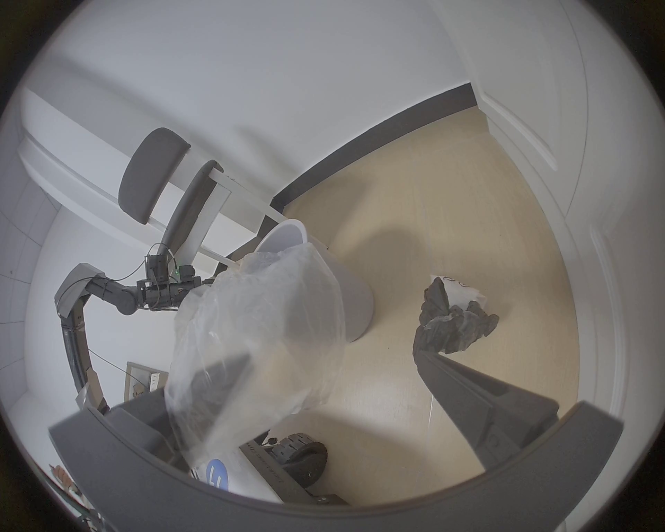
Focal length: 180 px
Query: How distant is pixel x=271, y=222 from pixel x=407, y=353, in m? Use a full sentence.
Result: Between pixel x=407, y=353 and pixel x=271, y=222, the distance is 0.954 m.
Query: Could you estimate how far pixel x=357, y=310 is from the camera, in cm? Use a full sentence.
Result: Relative to the camera, pixel x=357, y=310 sits at a depth of 35.0 cm.
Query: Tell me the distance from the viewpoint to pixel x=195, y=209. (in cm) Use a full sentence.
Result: The z-distance from the camera to pixel x=195, y=209 is 35.7 cm.
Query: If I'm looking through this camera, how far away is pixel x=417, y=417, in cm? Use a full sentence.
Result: Pixel x=417, y=417 lies at roughly 24.2 cm from the camera.
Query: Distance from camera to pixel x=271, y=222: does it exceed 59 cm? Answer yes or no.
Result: yes
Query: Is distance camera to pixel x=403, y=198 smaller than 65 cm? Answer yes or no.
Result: yes
